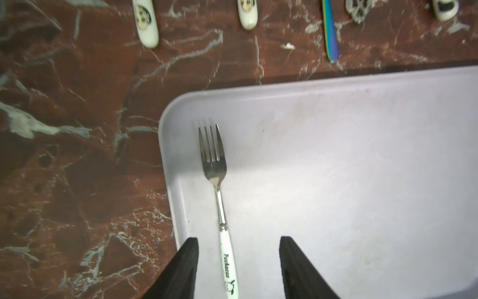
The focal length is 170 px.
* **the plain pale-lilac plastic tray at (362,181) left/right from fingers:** 14 centimeters right
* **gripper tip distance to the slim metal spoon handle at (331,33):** 19 centimeters
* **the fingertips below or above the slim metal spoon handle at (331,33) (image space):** below
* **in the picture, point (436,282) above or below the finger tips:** below
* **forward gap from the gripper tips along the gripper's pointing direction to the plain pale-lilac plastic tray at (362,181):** 9 centimeters
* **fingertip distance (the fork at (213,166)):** 8 centimeters
